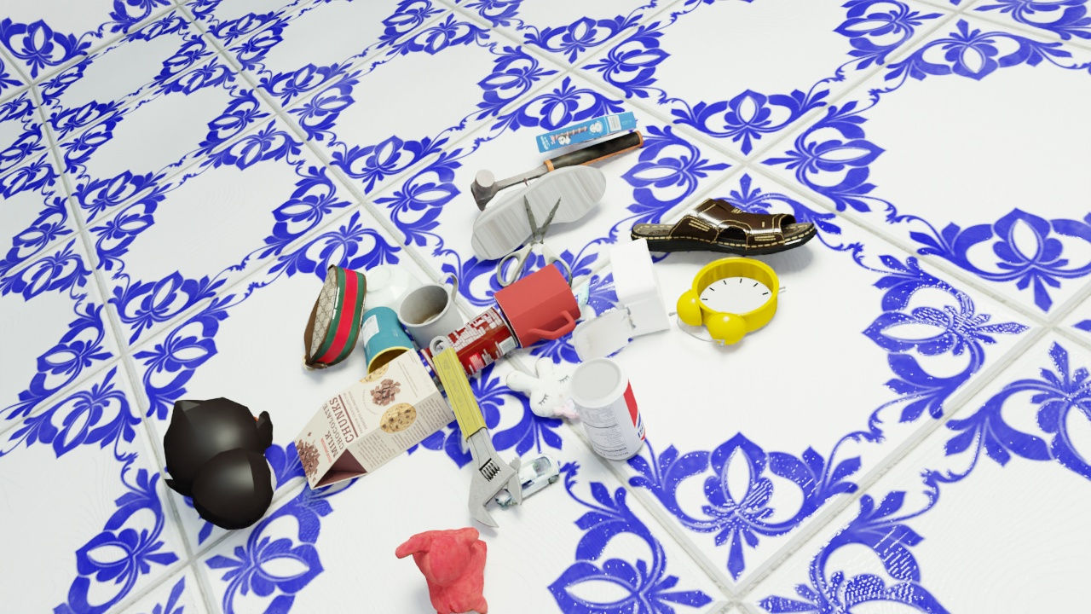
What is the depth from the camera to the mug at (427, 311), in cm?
117.6
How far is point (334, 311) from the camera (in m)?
1.181
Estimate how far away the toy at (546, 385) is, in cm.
104.2
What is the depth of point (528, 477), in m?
0.955
